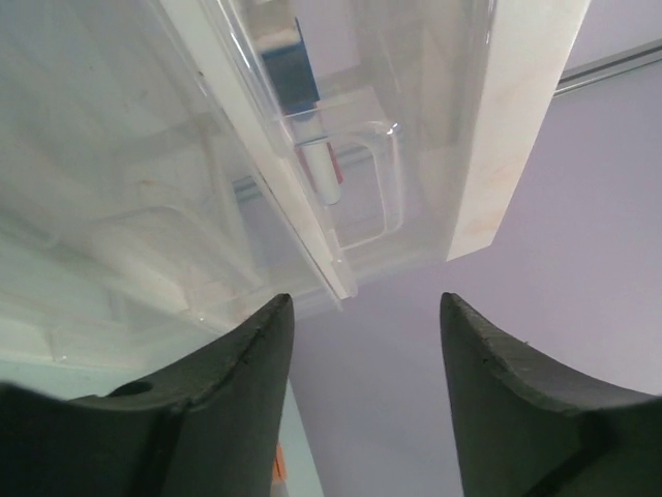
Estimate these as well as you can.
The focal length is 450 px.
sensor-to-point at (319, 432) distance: 66.1 cm
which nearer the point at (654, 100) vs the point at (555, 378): the point at (555, 378)
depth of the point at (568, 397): 6.0 cm
